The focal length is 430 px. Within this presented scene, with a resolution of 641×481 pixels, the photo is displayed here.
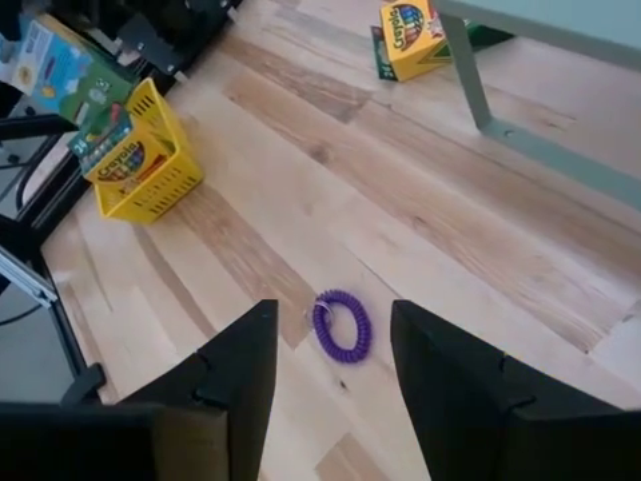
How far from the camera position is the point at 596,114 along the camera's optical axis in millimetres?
311

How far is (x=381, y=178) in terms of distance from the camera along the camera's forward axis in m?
0.37

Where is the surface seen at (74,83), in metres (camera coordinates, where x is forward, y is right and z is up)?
(0.401, -0.237, 0.151)

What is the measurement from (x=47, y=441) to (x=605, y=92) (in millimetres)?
377

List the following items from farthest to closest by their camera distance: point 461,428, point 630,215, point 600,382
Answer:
point 630,215
point 600,382
point 461,428

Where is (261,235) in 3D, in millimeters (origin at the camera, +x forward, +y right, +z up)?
(407, -57, 4)

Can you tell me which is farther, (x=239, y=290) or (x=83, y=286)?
(x=83, y=286)

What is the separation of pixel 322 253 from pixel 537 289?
162mm

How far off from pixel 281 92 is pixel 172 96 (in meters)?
0.18

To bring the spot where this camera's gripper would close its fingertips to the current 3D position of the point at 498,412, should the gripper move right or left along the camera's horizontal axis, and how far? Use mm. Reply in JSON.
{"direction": "right", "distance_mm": 21}

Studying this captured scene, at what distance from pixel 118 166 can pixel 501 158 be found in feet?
1.16

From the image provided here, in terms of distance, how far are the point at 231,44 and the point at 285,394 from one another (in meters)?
0.44

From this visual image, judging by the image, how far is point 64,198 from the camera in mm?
573

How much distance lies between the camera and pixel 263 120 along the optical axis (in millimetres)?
466

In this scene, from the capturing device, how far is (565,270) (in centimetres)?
28.2

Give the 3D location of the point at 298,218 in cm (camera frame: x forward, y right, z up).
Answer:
(39.5, -2.1, 2.0)

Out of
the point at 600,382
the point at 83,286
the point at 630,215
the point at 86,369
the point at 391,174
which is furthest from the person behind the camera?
the point at 83,286

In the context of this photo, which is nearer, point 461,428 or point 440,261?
point 461,428

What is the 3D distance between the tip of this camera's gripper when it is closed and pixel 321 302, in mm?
242

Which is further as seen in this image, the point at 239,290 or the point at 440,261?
the point at 239,290

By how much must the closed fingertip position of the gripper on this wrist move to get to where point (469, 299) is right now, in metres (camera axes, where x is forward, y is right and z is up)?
(0.192, 0.097, -0.021)

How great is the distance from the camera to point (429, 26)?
0.37 m

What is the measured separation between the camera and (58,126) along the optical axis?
51.4 centimetres

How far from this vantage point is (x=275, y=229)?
1.316 ft

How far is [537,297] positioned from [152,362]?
0.33 metres

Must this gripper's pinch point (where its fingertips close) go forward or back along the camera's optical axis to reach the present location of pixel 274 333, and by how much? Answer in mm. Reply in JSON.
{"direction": "back", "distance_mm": 18}

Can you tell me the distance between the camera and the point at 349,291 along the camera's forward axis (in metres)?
0.34
